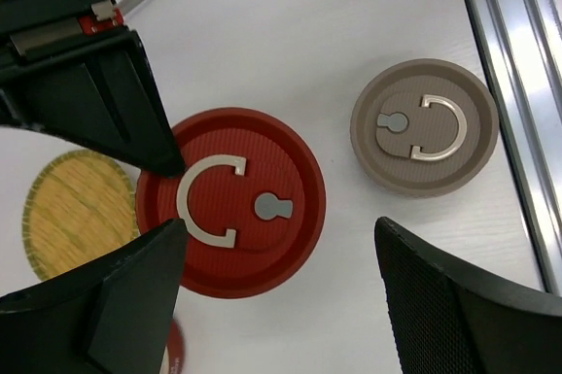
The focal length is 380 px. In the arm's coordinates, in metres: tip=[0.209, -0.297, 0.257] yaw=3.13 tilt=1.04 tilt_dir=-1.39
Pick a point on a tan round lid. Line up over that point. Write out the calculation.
Tan round lid: pixel (424, 125)
Spot straight below the gripper: (326, 228)
Error right in the picture ≈ 0.064 m
Error up in the picture ≈ 0.084 m
Picture right, in the arm's axes = (cos(yaw), sin(yaw)) = (cos(3.13), sin(3.13)) = (-1.000, 0.012)
Picture up, in the arm's axes = (-sin(yaw), cos(yaw)) = (-0.012, -1.000)
Move = error right × picture right + error up × picture up = 0.064 × (-1.000, 0.012) + 0.084 × (-0.012, -1.000) = (-0.065, -0.083) m
Target = tip + move = (0.209, -0.297) + (-0.065, -0.083) = (0.144, -0.380) m
Length of the move = √((-0.065)² + (-0.083)²) = 0.105 m
Lined up before the move (within 0.02 m)? 0.105 ≥ 0.02, so no
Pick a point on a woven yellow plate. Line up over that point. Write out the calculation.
Woven yellow plate: pixel (79, 218)
Spot straight below the gripper: (326, 228)
Error right in the picture ≈ -0.342 m
Error up in the picture ≈ 0.016 m
Picture right, in the arm's axes = (cos(yaw), sin(yaw)) = (cos(3.13), sin(3.13)) = (-1.000, 0.012)
Picture up, in the arm's axes = (-sin(yaw), cos(yaw)) = (-0.012, -1.000)
Move = error right × picture right + error up × picture up = -0.342 × (-1.000, 0.012) + 0.016 × (-0.012, -1.000) = (0.342, -0.020) m
Target = tip + move = (0.209, -0.297) + (0.342, -0.020) = (0.551, -0.317) m
Length of the move = √(0.342² + (-0.020)²) = 0.343 m
Lined up before the move (within 0.02 m)? 0.343 ≥ 0.02, so no
